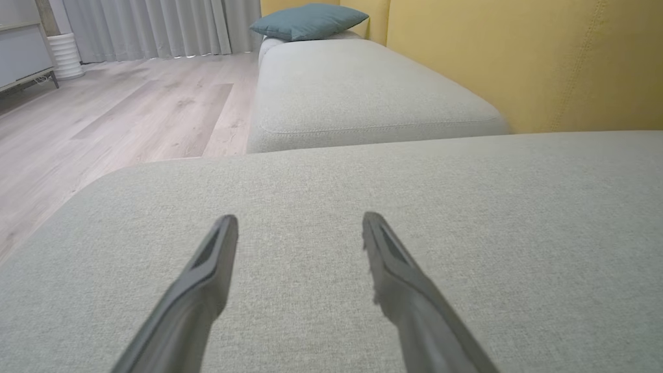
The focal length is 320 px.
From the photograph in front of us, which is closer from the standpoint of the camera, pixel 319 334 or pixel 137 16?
pixel 319 334

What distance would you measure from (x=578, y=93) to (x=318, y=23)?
1274mm

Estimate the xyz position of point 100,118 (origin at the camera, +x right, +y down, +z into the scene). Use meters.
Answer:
(-1.332, -0.396, 1.694)

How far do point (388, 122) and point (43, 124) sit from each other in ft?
6.703

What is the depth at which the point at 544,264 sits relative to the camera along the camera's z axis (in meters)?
0.266

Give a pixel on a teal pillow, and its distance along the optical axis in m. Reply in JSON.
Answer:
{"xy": [308, 20], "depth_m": 1.601}

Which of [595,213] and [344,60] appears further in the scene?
[344,60]

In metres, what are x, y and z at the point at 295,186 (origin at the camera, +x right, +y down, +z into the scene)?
(-0.043, 0.000, 0.370)

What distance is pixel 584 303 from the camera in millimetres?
237

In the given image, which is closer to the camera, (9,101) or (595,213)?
(595,213)

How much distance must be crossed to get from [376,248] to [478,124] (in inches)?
26.90

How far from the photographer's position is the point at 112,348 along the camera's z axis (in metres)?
0.201

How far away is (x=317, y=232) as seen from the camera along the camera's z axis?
0.298 m

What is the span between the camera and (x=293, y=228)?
303 mm

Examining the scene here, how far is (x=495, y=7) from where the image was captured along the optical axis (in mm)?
797

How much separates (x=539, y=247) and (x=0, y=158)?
1980 mm

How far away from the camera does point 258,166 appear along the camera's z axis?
434mm

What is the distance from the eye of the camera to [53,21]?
8.058 feet
